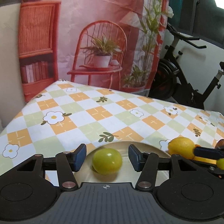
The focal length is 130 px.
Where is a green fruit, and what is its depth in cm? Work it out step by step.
Pixel: (107, 161)
Endpoints: (91, 161), (122, 162)
Apparent span = sqrt((122 - 91)^2 + (162 - 161)^2) = 31 px
Physical span: about 4.9 cm
Depth = focal length * physical span / apparent span = 130 * 4.9 / 31 = 20.5 cm
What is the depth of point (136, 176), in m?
0.21
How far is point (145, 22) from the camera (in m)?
0.84
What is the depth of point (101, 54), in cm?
80.6
